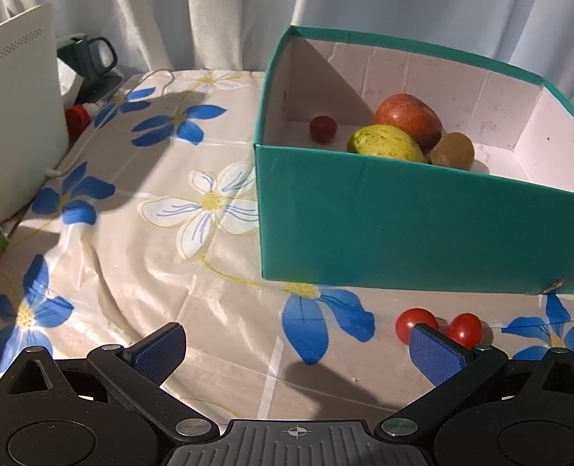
What distance is there between the red apple at 410,118 and the teal box at 435,232? Report lengths in inches.
Answer:
5.8
Is distance camera to the small red tomato at 323,127 smaller than 7.6 inches? (Y/N)
Answer:
N
what depth is the point at 322,310 at
Report lengths in inches.
Answer:
8.7
Could you tell me how far apart the yellow-green fruit at 383,143 and the point at 116,26 really are? Report lengths in inches.
Answer:
16.7
What's the length of the vector from the small red tomato at 323,127 to the brown kiwi at 451,150? Report lengths in inches.
Answer:
4.8
the camera and the dark green mug at 93,56 less than 40 inches apart? (Y/N)
Answer:
Y
Is the teal box at 435,232 nearer to the camera than the brown kiwi at 451,150, or the other way round?
Answer:
teal box
How far apart, point to point, are the dark green mug at 93,56 and the point at 322,310? Report lengths in inches.
Answer:
18.7
